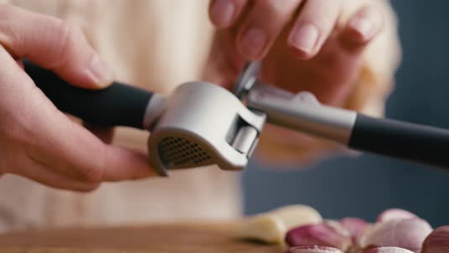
Tell me the actual length of the purple garlic clove at (320, 235). (Unit: meters) 0.027m.
Between the black rubber handle at (93, 101) and the perforated press plate at (182, 153), what's the distance? (Unit: meters) Straight line: 0.044m.
